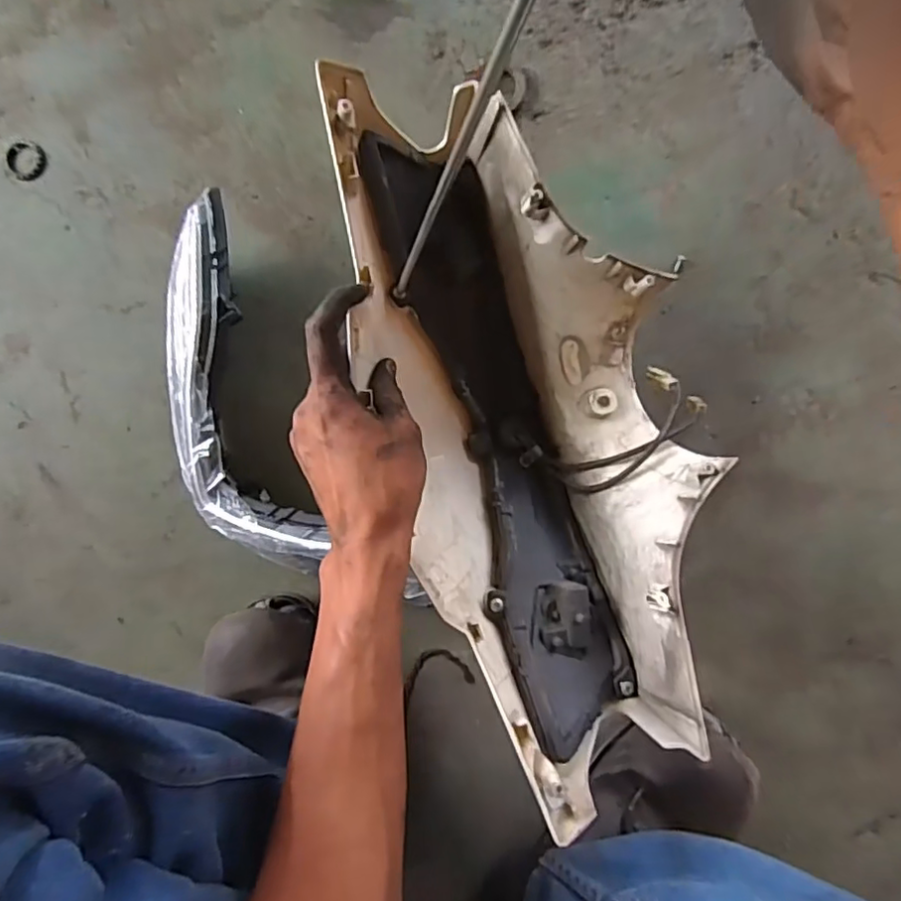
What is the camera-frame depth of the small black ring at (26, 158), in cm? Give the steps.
Edges: (5, 160), (48, 160)
Real size across the view ≈ 4.0 cm
Apparent size = 48 - 5 = 43 px
Focal length ≈ 610 px
Distance = focal length × real size / apparent size = 610 × 4.0 / 43 = 56.7 cm
